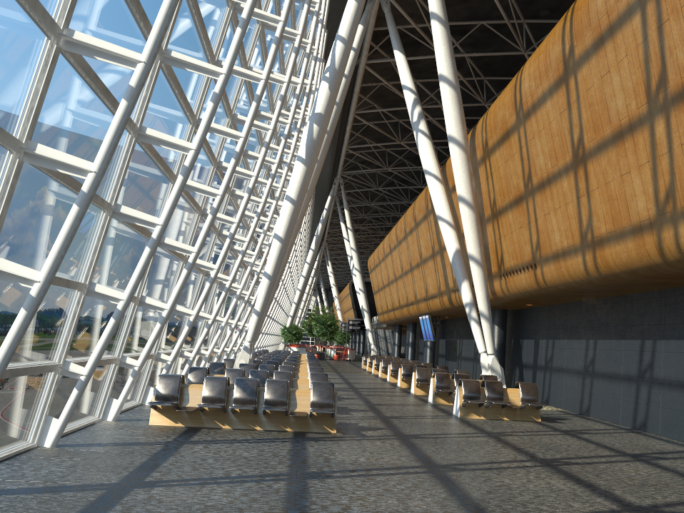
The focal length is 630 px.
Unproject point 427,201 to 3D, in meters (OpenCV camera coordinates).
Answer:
(3.38, -2.15, 25.44)

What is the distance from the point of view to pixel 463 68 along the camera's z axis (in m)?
37.6

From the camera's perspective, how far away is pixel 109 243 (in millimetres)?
9076

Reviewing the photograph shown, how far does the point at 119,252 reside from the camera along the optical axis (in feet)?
31.5

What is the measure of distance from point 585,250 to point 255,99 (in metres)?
7.05

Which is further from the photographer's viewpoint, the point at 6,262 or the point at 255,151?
the point at 255,151

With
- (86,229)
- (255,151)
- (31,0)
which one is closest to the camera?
(31,0)

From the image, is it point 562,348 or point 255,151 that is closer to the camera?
point 562,348

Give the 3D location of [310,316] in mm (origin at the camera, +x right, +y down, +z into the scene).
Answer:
(-2664, 5034, 52504)

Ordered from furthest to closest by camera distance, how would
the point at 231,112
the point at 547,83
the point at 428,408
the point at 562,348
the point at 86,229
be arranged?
1. the point at 562,348
2. the point at 428,408
3. the point at 231,112
4. the point at 547,83
5. the point at 86,229

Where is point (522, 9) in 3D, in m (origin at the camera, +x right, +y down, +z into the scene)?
(8.53, -11.56, 31.33)

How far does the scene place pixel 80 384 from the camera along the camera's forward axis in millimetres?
8221

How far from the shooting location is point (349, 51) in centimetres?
1803

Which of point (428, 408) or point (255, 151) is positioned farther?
point (255, 151)

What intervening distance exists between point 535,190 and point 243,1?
8320mm

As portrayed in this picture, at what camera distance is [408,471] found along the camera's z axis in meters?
7.76

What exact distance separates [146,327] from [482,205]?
10.6 metres

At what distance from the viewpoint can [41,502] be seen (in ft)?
18.1

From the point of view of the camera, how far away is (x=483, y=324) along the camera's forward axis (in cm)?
1888

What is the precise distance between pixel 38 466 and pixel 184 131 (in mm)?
6313

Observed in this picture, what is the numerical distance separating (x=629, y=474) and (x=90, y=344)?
800 centimetres

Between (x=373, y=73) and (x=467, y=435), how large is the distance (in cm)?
2417

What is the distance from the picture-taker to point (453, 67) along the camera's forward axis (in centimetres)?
1809
